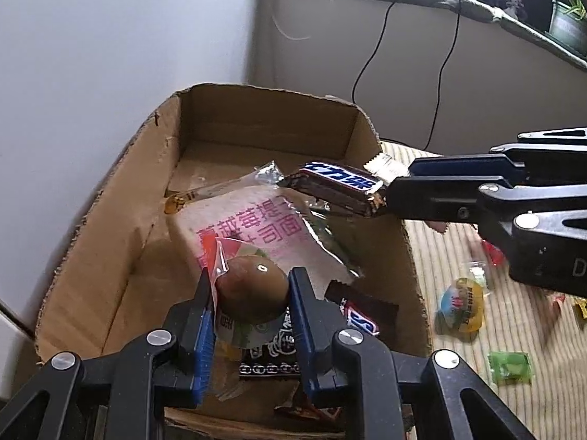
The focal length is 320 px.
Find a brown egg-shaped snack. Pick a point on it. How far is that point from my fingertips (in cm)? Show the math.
Where the fingertips would meet: pixel (253, 278), depth ≈ 13.1 cm
Brown egg-shaped snack: pixel (253, 286), depth ≈ 10.0 cm
Forward = object depth − fingertip depth = 10.0 − 13.1 = -3.1 cm
Right of the fingertips ≈ 0.0 cm
Down from the fingertips ≈ -0.5 cm
Distance = √(forward² + right² + down²) = √((-3.1)² + 0.0² + (-0.5)²) = 3.1 cm
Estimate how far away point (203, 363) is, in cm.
7.4
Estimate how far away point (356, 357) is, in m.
0.069
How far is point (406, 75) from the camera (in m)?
0.544
